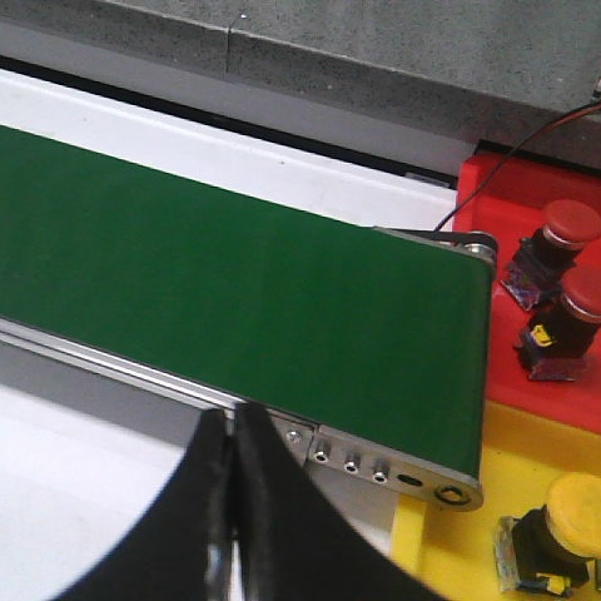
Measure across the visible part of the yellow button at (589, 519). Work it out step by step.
Physical span ≈ 3.5 cm
Endpoints: (589, 475), (589, 556)
Span in pixels = 556 − 475 = 81 px
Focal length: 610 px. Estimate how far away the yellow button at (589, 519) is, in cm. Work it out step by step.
Distance from the camera = focal length × physical span ÷ span in pixels = 610 × 3.5 ÷ 81 = 26.4 cm
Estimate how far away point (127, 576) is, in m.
0.06
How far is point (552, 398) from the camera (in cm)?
39.7
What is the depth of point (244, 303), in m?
0.34
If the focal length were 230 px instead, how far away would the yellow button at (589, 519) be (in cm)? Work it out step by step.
Distance from the camera = focal length × physical span ÷ span in pixels = 230 × 3.5 ÷ 81 = 9.9 cm
